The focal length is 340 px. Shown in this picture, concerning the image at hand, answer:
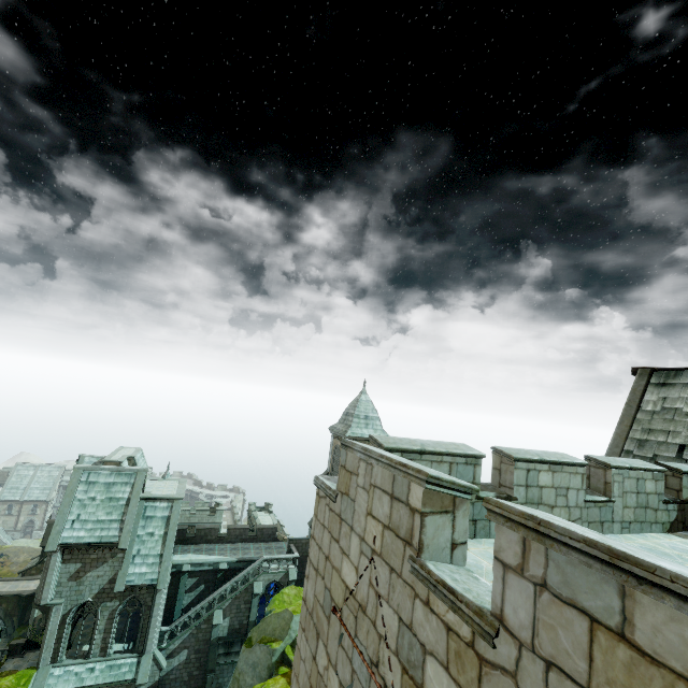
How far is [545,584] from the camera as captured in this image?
2.23m

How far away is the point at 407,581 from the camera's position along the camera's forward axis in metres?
3.51

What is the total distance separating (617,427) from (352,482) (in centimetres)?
1563

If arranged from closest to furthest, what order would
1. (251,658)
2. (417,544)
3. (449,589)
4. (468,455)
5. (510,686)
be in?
(510,686)
(449,589)
(417,544)
(468,455)
(251,658)

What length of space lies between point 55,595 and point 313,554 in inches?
1327

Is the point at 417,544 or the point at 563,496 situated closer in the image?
the point at 417,544

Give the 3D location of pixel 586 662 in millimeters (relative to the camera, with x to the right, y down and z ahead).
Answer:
(1370, 1802, 1944)

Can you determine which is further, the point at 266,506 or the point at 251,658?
the point at 266,506

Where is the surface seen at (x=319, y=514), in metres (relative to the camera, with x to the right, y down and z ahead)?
(-0.42, 2.97, 6.00)

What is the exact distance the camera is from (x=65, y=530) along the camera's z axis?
1064 inches

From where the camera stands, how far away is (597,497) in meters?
8.41

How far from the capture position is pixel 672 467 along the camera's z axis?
992 cm

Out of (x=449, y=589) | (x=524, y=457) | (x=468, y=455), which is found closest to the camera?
(x=449, y=589)

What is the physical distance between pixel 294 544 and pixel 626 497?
35169 mm

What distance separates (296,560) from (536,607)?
124 feet

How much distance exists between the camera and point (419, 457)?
6.59 metres

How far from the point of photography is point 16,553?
6391 cm

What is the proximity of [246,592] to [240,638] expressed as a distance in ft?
11.6

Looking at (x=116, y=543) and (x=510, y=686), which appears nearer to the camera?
(x=510, y=686)

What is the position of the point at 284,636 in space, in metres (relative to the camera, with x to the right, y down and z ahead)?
(-3.76, 18.45, 21.67)

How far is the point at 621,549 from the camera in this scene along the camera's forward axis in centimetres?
189

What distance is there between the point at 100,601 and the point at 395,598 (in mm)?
35862

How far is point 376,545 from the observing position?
414cm
